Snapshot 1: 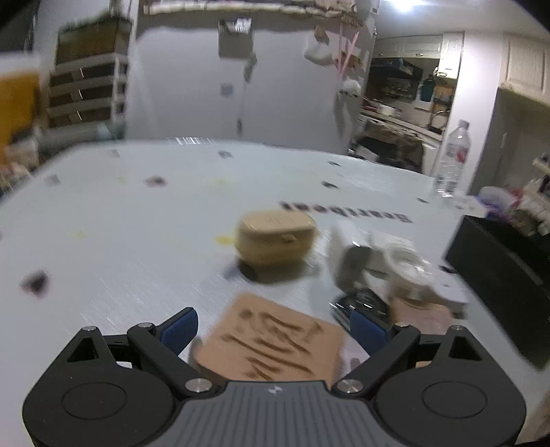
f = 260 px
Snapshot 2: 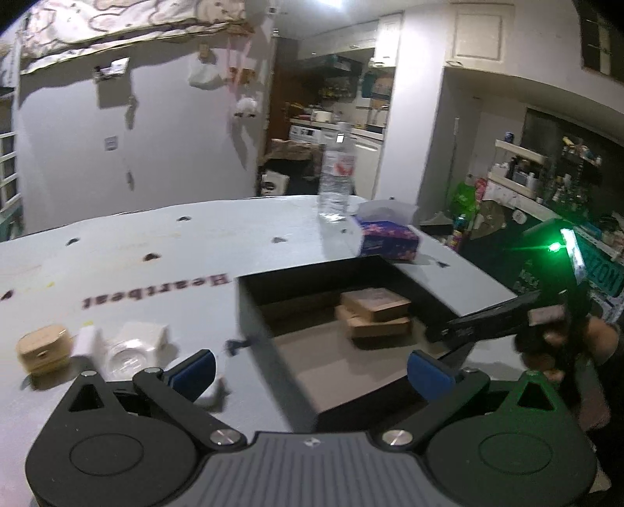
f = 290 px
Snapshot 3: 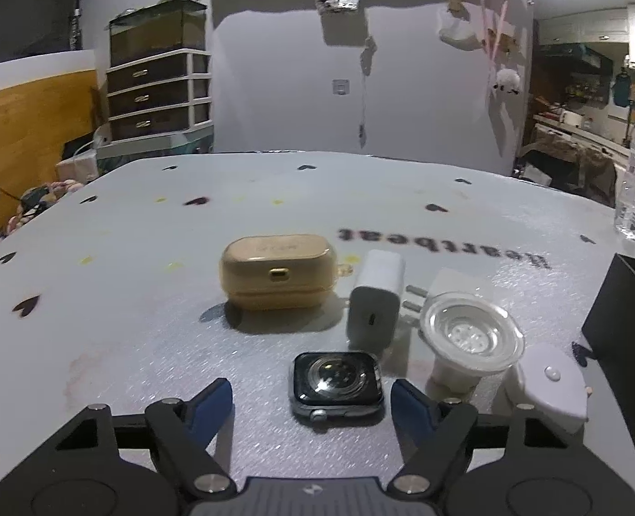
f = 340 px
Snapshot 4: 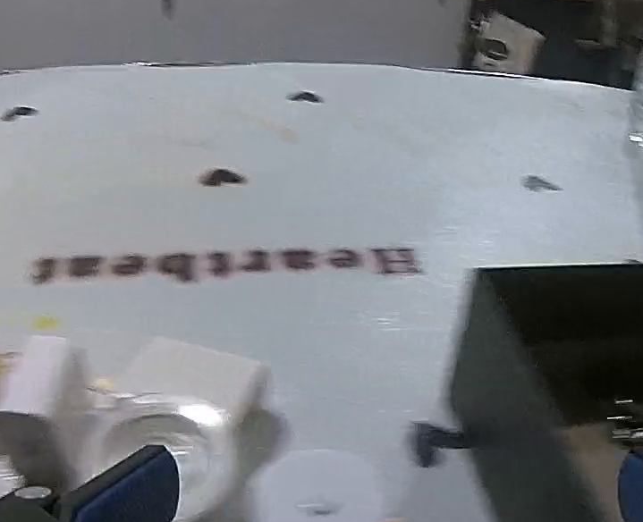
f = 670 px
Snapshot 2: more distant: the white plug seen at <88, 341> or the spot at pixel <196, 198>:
The spot at pixel <196, 198>
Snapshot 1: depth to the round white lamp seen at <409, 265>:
21.1 cm
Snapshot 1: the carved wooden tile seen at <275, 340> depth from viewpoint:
14.2 cm
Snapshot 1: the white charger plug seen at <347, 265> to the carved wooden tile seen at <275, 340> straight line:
10.1 cm
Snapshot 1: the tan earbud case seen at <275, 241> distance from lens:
20.7 cm
